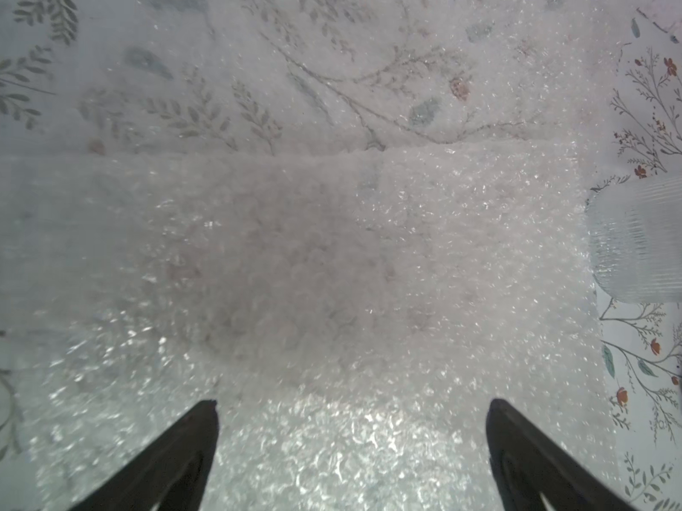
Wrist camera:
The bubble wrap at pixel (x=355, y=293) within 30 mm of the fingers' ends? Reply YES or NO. NO.
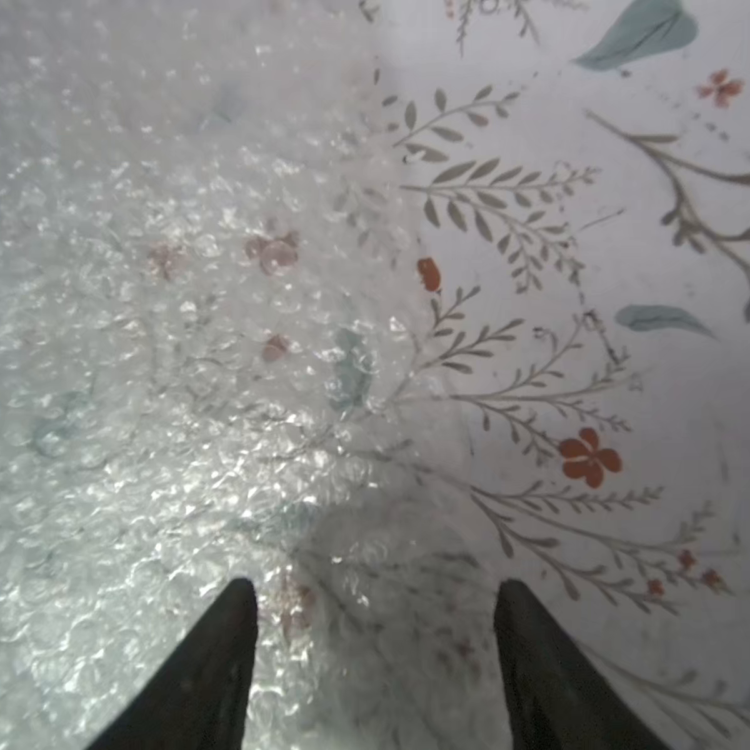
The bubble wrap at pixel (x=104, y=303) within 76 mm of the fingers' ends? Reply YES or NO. NO.
